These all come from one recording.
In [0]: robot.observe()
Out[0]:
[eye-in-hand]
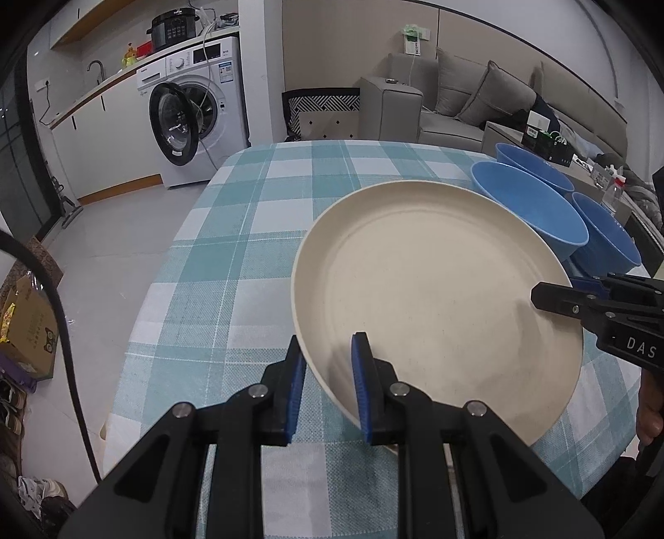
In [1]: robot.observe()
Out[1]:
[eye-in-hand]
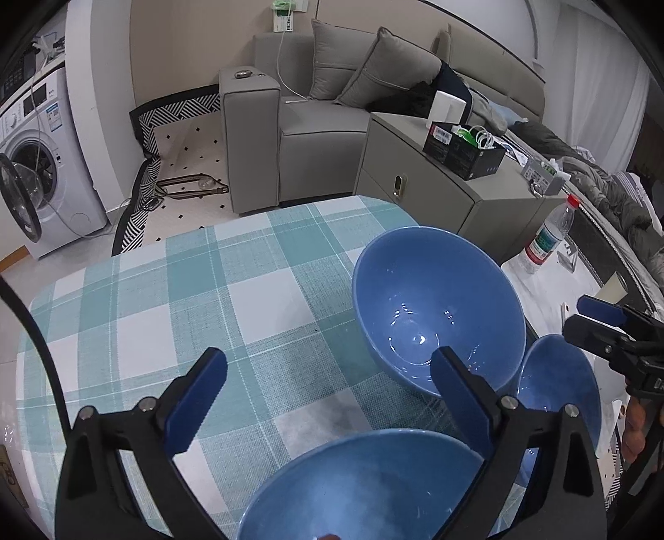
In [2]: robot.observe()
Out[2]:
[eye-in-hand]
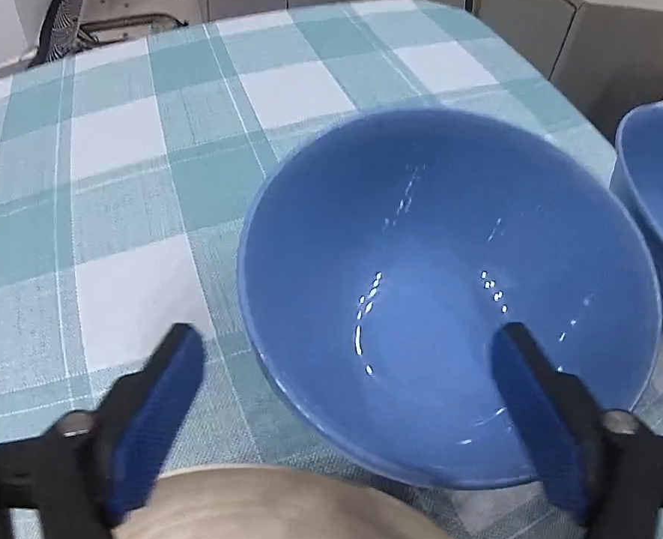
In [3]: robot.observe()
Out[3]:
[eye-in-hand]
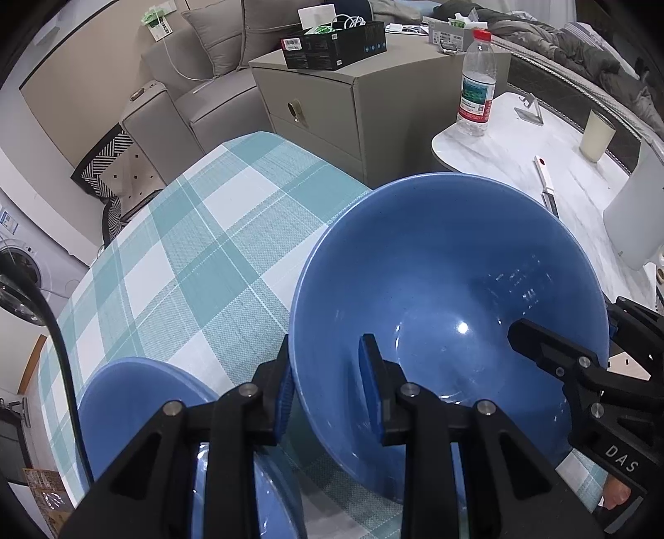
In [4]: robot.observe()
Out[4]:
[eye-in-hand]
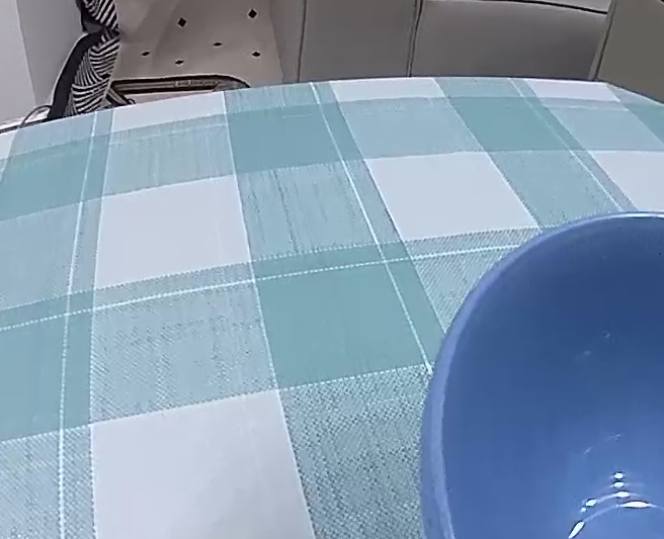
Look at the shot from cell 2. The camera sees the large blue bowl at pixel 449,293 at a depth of 24.1 centimeters.
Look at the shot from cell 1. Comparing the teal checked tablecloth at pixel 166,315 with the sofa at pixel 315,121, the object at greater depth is the sofa.
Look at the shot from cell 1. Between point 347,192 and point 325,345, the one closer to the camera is point 325,345.
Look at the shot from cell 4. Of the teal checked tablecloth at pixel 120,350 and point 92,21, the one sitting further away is point 92,21.
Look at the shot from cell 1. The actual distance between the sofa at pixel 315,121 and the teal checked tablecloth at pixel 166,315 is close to 89.4 centimeters.
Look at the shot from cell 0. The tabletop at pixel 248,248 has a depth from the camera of 27.6 centimeters.
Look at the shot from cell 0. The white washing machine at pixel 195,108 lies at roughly 87.9 centimeters from the camera.
